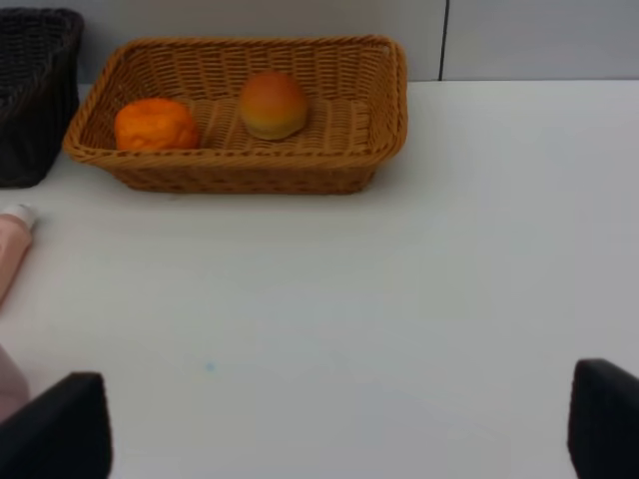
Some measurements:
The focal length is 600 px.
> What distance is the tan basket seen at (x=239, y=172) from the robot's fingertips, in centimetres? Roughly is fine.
41 centimetres
